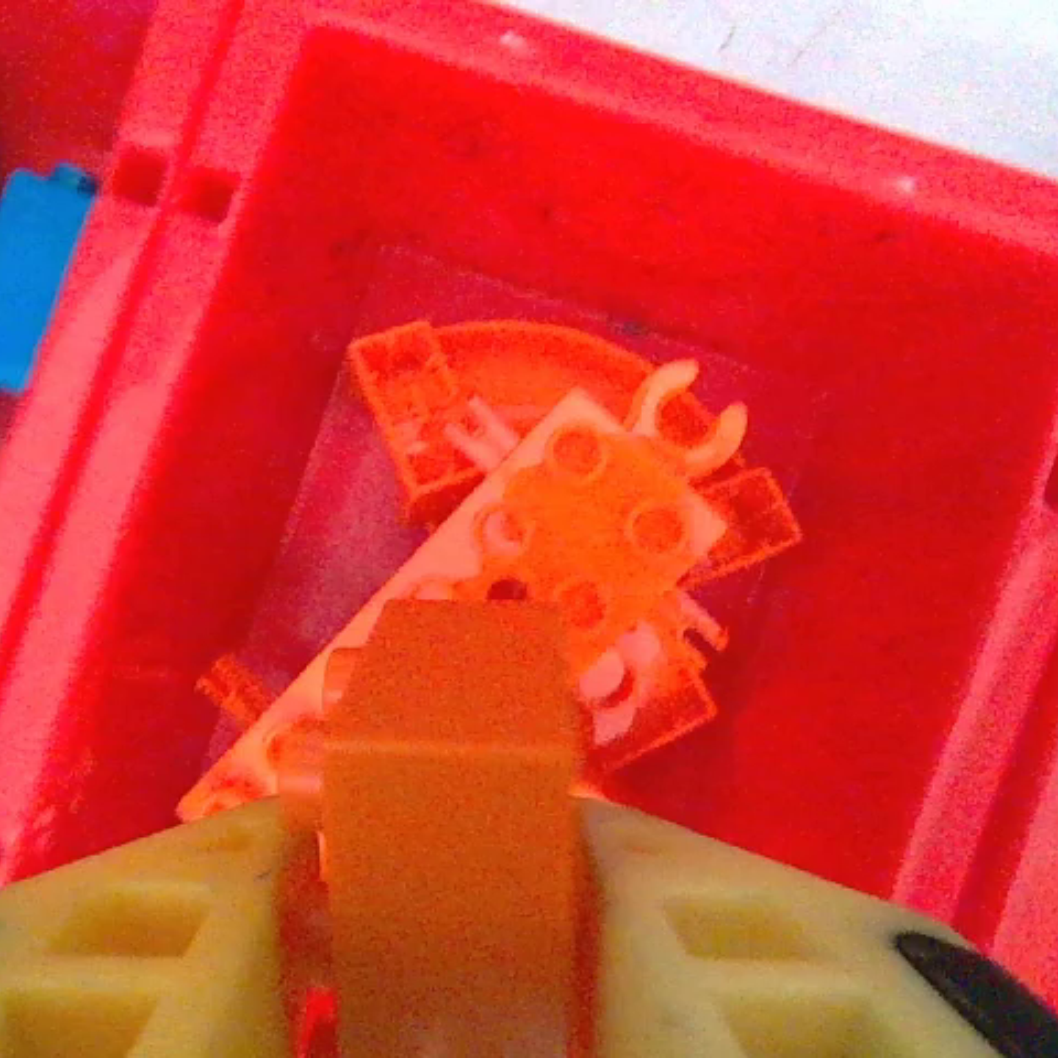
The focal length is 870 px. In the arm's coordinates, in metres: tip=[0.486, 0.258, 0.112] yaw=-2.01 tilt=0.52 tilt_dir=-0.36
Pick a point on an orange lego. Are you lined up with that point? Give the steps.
Orange lego: pixel (452, 818)
Going straight down, the gripper lands at: (438, 838)
Offset right in the image ≈ 0.002 m
Offset up in the image ≈ 0.010 m
Image right, in the arm's axes = (cos(yaw), sin(yaw)) = (cos(-2.01), sin(-2.01)) = (-0.425, -0.905)
Image up, in the arm's axes = (-sin(yaw), cos(yaw)) = (0.905, -0.425)
Move = offset right × image right + offset up × image up = 0.002 × (-0.425, -0.905) + 0.010 × (0.905, -0.425) = (0.008, -0.006) m
New position = tip + move = (0.486, 0.258) + (0.008, -0.006) = (0.494, 0.252) m
Length of the move = √(0.008² + (-0.006)²) = 0.010 m
Lined up (within 0.02 m)? 0.010 < 0.02, so yes
